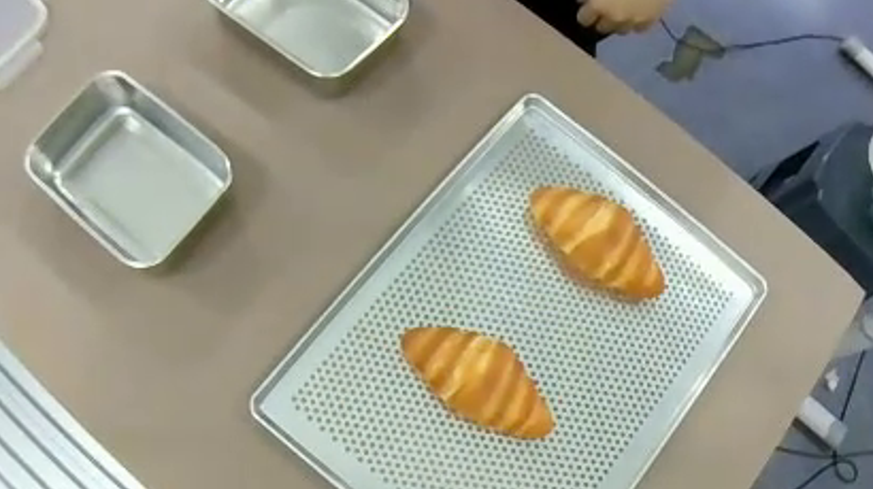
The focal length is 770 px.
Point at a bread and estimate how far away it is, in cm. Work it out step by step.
Location: (473, 371)
Edges: (404, 340), (550, 413)
Apparent size = √((550 − 404)² + (413 − 340)²) = 163 px
True size ≈ 13.8 cm
Distance from the camera = focal length × true size / apparent size = 770 × 13.8 / 163 = 65.2 cm
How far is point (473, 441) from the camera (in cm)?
66.3
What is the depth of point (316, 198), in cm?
68.5
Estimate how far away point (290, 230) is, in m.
0.68
